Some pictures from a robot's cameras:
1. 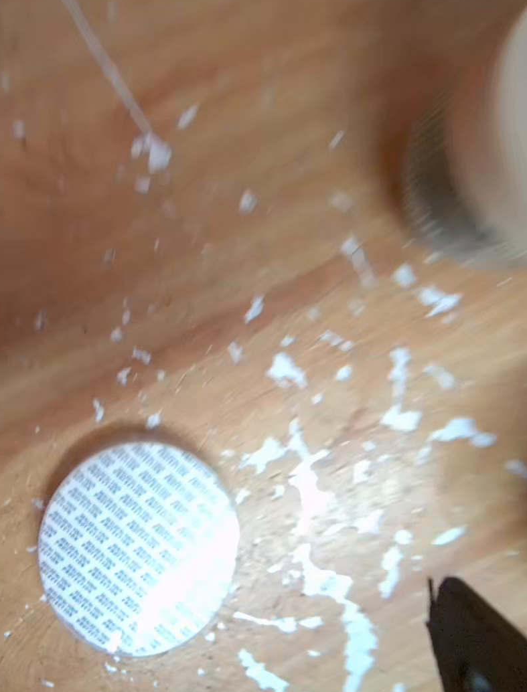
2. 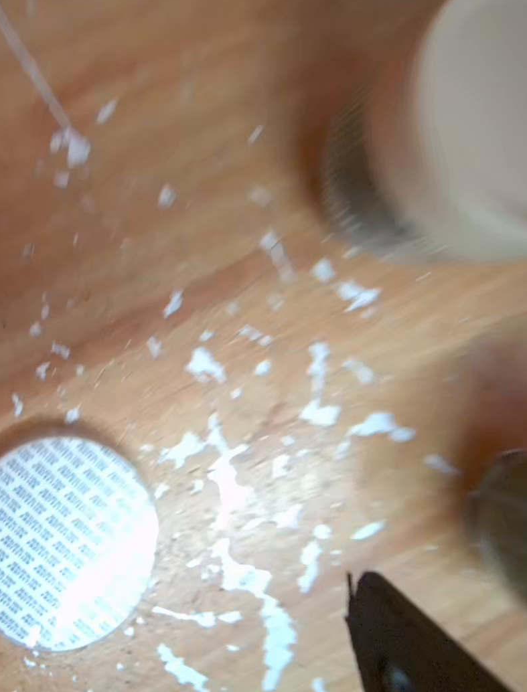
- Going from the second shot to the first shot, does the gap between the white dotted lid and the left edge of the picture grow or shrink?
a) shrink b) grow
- b
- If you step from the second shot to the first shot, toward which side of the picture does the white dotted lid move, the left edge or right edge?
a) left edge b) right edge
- b
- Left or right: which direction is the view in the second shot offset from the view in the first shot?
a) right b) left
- a
